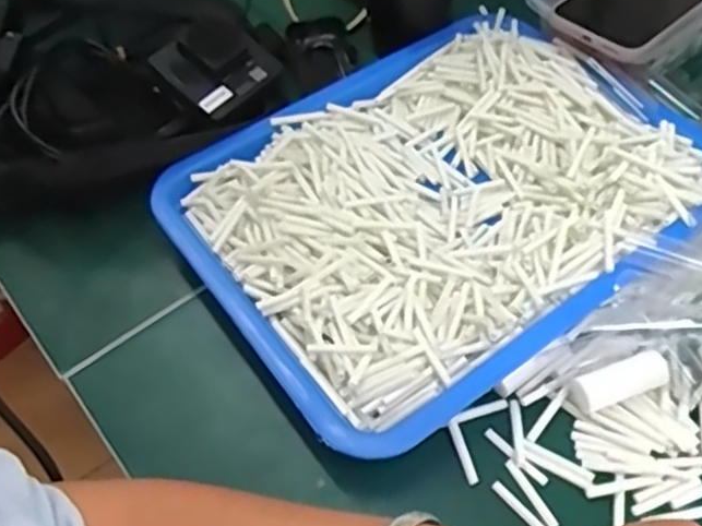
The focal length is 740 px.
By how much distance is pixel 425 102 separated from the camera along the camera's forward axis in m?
0.558

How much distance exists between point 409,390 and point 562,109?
0.241 meters

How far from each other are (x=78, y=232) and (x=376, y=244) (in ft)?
0.680

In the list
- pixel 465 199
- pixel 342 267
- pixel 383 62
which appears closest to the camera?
pixel 342 267

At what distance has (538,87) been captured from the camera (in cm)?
53.8

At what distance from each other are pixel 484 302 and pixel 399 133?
161 mm

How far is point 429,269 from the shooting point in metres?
0.453

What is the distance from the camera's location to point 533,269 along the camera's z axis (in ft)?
1.460

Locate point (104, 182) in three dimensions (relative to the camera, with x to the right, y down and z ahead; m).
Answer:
(-0.167, -0.054, 0.502)

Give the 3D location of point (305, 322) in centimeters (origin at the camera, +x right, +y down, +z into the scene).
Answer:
(-2.7, 3.5, 43.6)

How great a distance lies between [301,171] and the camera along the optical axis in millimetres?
497

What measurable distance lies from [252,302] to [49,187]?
0.170 meters

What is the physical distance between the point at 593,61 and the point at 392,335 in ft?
0.874

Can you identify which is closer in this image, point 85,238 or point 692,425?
point 692,425

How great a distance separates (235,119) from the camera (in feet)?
1.741

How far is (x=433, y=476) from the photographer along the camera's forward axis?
0.400 metres

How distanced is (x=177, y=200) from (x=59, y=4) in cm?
19.7

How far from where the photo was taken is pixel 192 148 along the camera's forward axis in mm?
516

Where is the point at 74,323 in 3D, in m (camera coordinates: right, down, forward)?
(-0.174, 0.038, 0.469)

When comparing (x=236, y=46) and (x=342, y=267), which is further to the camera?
(x=236, y=46)

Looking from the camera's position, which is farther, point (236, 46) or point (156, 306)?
point (236, 46)

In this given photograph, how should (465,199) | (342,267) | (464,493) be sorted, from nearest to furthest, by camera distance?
1. (464,493)
2. (342,267)
3. (465,199)

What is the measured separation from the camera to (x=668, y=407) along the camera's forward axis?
1.324 feet
